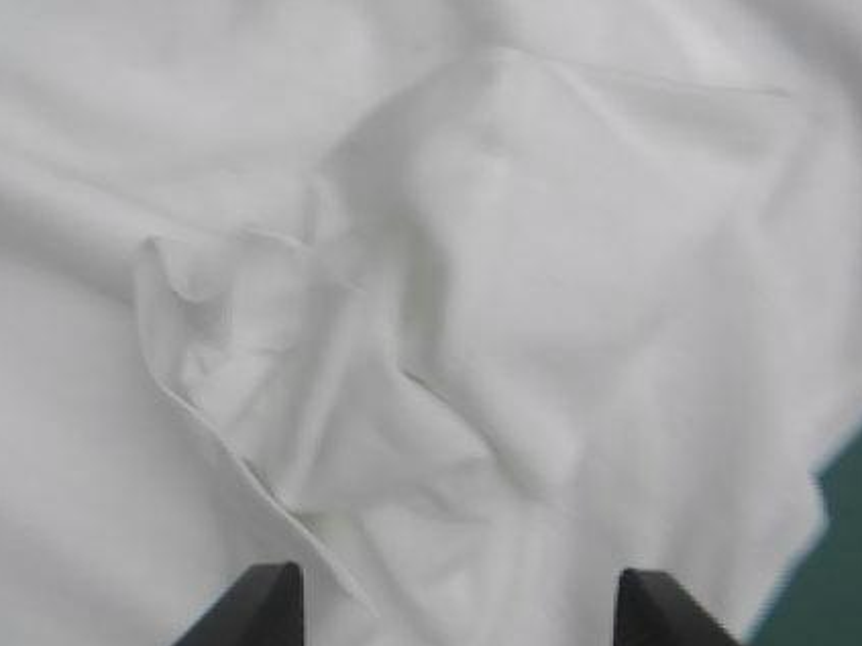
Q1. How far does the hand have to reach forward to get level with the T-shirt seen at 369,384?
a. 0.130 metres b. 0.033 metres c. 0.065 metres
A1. a

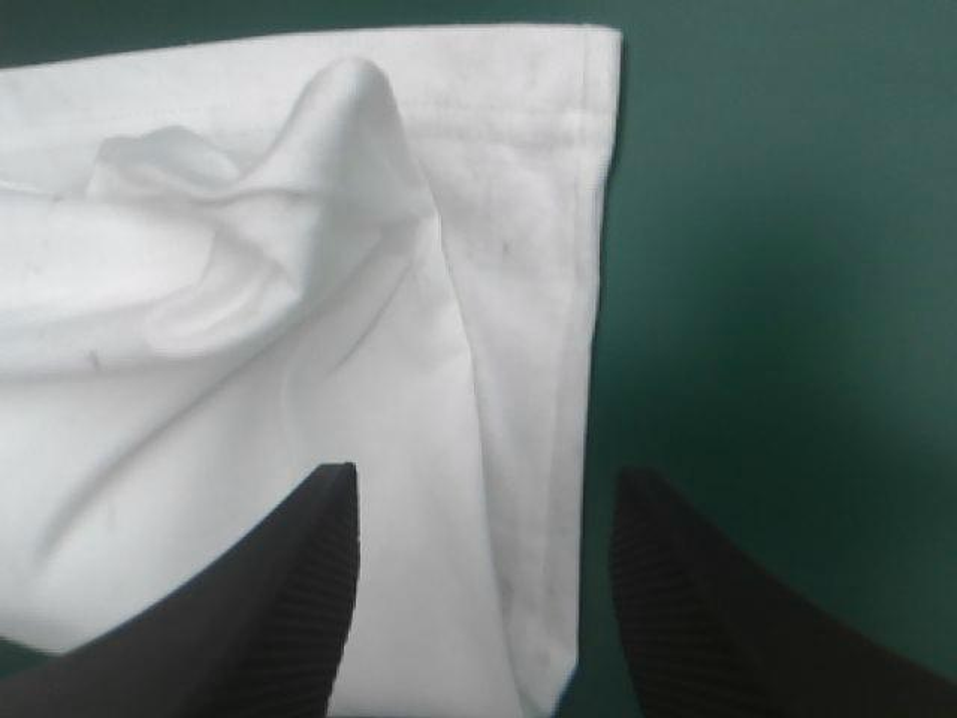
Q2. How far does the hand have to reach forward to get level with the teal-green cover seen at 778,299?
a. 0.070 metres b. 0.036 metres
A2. b

